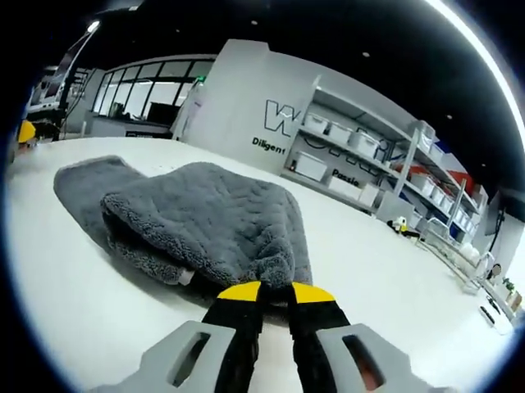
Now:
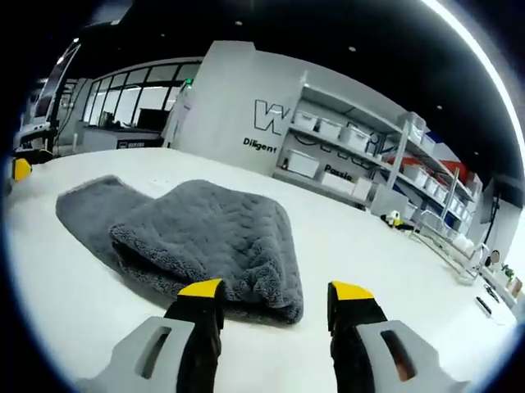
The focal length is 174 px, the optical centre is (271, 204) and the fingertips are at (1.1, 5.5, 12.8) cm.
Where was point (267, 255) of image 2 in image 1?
[278, 244]
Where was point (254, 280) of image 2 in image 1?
[262, 271]
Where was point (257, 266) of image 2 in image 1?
[266, 257]
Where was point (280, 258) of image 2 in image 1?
[291, 249]
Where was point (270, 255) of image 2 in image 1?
[282, 246]
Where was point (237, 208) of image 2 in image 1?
[246, 194]
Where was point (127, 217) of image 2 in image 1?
[124, 187]
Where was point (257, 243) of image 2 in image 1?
[267, 230]
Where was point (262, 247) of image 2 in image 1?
[273, 235]
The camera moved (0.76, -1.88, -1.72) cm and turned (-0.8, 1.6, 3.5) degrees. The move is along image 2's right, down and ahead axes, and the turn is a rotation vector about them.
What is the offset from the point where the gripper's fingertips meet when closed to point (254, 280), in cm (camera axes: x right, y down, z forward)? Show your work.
Match in image 1: (262, 271)
Lens distortion: too large to triangulate
Estimated depth ≈ 13.6 cm
Right of the camera ≈ -1.5 cm
Down from the camera ≈ 6.4 cm
Offset = (right, down, depth) − fingertips = (-1.5, 6.4, 13.6) − (1.1, 5.5, 12.8) = (-2.6, 0.9, 0.8) cm
Between the fingers? maybe
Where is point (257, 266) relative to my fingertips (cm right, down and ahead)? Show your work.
Match in image 1: (266, 257)
Lens distortion: too large to triangulate
Estimated depth ≈ 14.8 cm
Right of the camera ≈ -1.3 cm
Down from the camera ≈ 5.6 cm
Offset = (right, down, depth) − fingertips = (-1.3, 5.6, 14.8) − (1.1, 5.5, 12.8) = (-2.4, 0.1, 2.0) cm
Between the fingers? no
